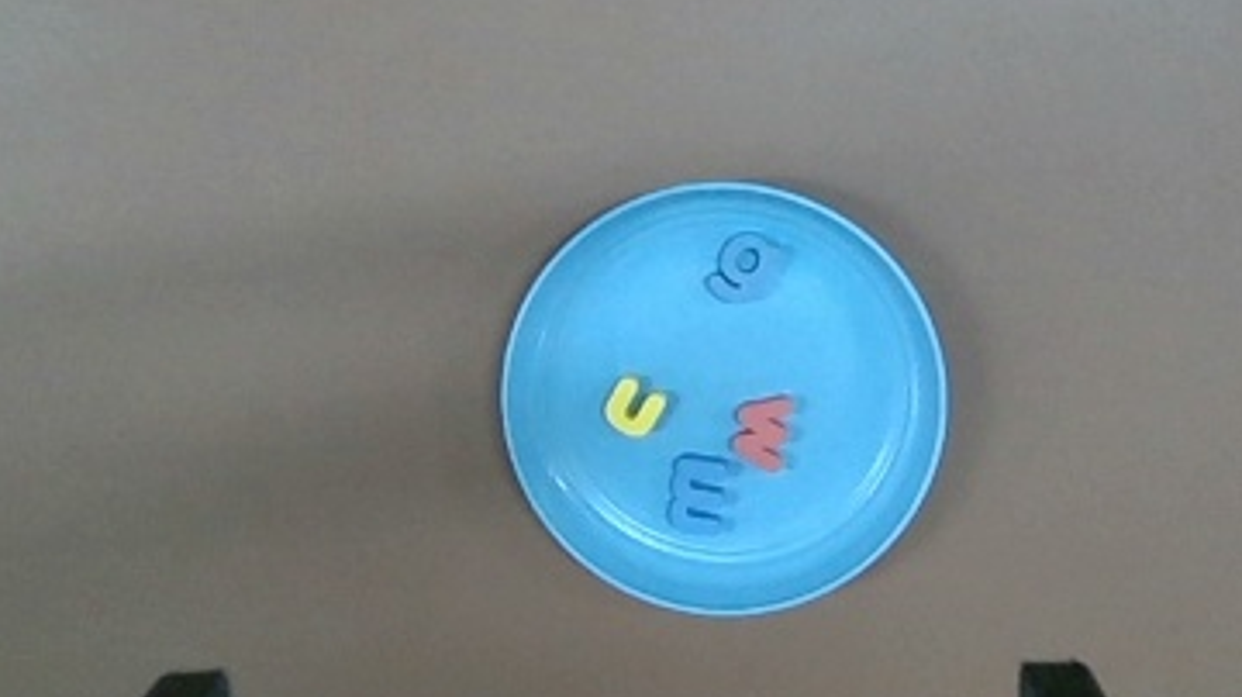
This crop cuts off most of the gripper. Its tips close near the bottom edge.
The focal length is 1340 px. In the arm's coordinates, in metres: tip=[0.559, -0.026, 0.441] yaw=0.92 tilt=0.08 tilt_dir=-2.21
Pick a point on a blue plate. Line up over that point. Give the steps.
Blue plate: pixel (722, 364)
Where the gripper would land: (762, 217)
Gap right in the picture ≈ -0.019 m
Gap up in the picture ≈ -0.069 m
Picture right, in the arm's axes = (cos(yaw), sin(yaw)) = (cos(0.92), sin(0.92)) = (0.606, 0.796)
Picture up, in the arm's axes = (-sin(yaw), cos(yaw)) = (-0.796, 0.606)
Move = gap right · picture right + gap up · picture up = -0.019 · (0.606, 0.796) + (-0.069) · (-0.796, 0.606) = (0.043, -0.057) m
New position = tip + move = (0.559, -0.026) + (0.043, -0.057) = (0.602, -0.083) m
Distance to move = √(0.043² + (-0.057)²) = 0.071 m
Lined up already (within 0.02 m)? 0.071 ≥ 0.02, so no
